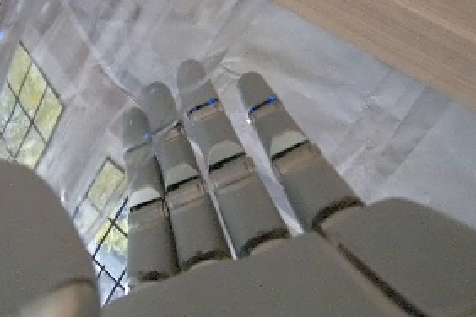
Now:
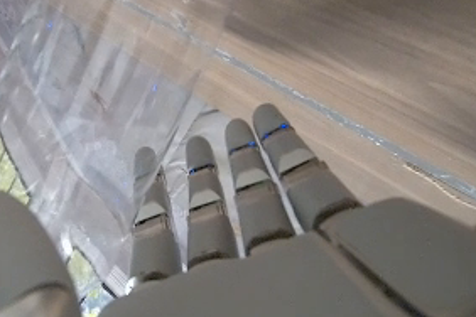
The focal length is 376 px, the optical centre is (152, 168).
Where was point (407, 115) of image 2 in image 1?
out of view
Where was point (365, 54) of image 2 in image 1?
out of view
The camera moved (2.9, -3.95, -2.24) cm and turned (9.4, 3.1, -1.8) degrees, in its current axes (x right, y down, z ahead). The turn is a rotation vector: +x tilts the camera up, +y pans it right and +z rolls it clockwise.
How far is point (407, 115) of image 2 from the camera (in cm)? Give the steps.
In image 1: out of view, so can't triangulate
Estimated depth ≈ 18.2 cm
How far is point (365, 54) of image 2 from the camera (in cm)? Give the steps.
In image 1: out of view, so can't triangulate
Estimated depth ≈ 15.5 cm
